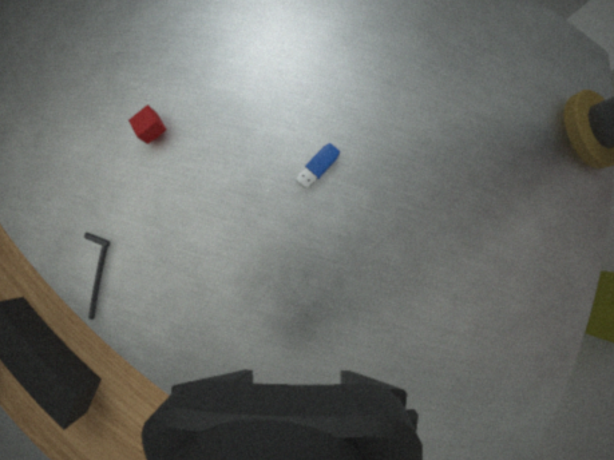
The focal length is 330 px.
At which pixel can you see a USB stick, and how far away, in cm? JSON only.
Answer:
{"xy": [319, 165], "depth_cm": 24.9}

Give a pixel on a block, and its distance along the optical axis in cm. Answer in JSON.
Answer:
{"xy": [147, 125], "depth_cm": 23.9}

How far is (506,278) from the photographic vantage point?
0.825 feet

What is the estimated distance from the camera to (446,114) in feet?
0.852

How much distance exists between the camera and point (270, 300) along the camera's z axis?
0.252m

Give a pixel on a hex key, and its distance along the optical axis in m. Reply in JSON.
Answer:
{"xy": [99, 269], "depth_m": 0.248}

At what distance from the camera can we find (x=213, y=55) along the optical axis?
0.867 feet

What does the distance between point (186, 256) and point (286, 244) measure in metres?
0.083

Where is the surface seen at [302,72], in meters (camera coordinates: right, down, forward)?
(-0.005, -0.137, 0.262)

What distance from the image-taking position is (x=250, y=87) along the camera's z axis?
0.262 m

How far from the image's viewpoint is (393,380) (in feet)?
0.811

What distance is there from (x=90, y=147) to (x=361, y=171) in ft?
0.831

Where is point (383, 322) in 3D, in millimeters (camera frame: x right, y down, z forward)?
(61, 74, 250)

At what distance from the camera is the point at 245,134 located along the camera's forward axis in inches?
10.21

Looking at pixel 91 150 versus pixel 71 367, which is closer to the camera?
pixel 71 367

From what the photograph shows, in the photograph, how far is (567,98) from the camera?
261mm

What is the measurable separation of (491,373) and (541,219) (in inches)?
6.05

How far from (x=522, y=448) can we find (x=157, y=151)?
0.472 m
